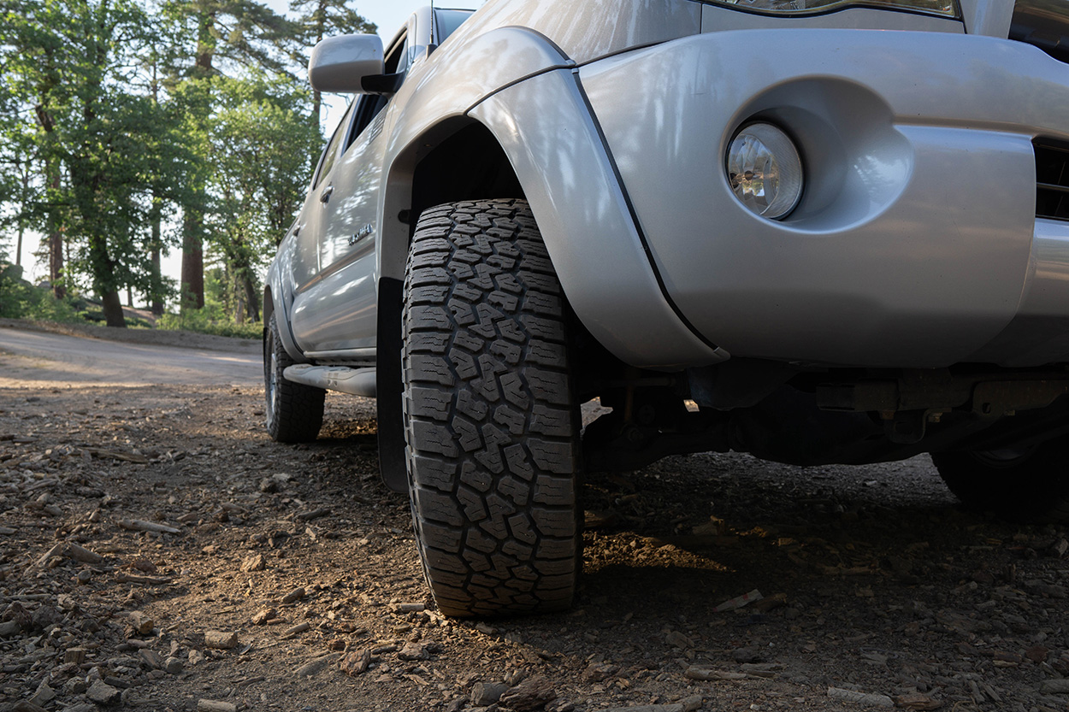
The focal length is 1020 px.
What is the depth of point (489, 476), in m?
1.627
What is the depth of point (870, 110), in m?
1.435
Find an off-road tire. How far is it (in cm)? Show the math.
Pixel: (490, 412)
Opposite edges: (474, 203), (505, 614)
Apparent size = √((505 - 474)² + (614 - 203)²) = 412 px
Physical size ≈ 66.6 cm
Distance = focal length · physical size / apparent size = 1020 · 66.6 / 412 = 164.9 cm
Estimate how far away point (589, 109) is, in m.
1.534
